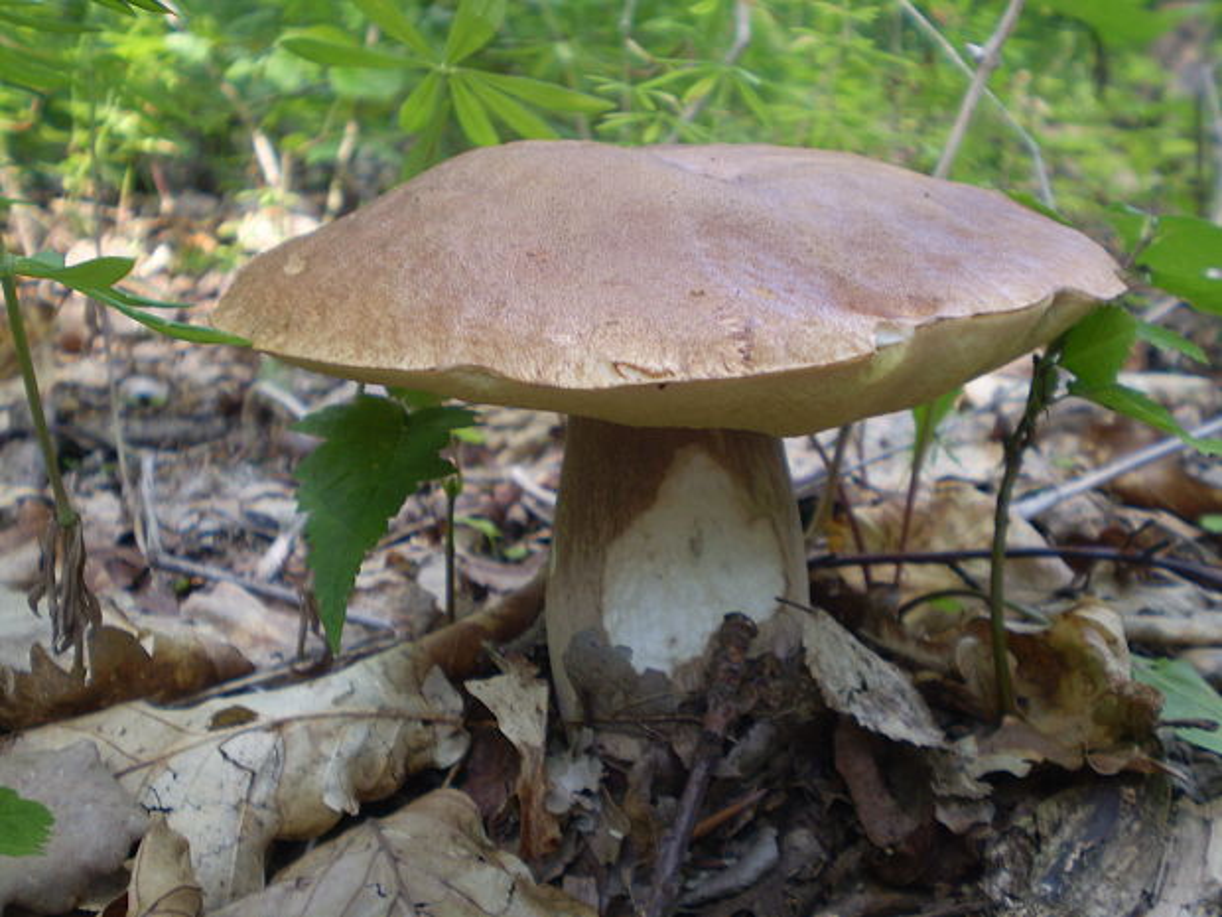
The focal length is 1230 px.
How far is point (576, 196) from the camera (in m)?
0.193
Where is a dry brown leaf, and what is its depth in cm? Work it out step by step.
Pixel: (274, 760)
Edges: (18, 748), (460, 716)
Size in pixels = √((460 − 18)² + (748 − 716)²) = 443 px
Actual size ≈ 7.7 cm
Depth = focal length × actual size / size in pixels = 1230 × 7.7 / 443 = 21.4 cm
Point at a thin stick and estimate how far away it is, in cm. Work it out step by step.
Pixel: (1035, 553)
Edges: (807, 561), (1221, 572)
Size in pixels = √((1221 − 807)² + (572 − 561)²) = 414 px
Actual size ≈ 8.6 cm
Depth = focal length × actual size / size in pixels = 1230 × 8.6 / 414 = 25.6 cm
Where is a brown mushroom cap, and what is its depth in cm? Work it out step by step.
Pixel: (673, 284)
Edges: (223, 300), (1122, 284)
Size in pixels = √((1122 − 223)² + (300 − 284)²) = 899 px
Actual size ≈ 13.3 cm
Depth = focal length × actual size / size in pixels = 1230 × 13.3 / 899 = 18.2 cm
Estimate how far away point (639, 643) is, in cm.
21.9
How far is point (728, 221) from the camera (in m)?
0.188
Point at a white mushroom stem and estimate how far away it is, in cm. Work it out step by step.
Pixel: (665, 553)
Edges: (558, 691), (759, 434)
Size in pixels = √((759 − 558)² + (691 − 434)²) = 326 px
Actual size ≈ 5.9 cm
Depth = focal length × actual size / size in pixels = 1230 × 5.9 / 326 = 22.3 cm
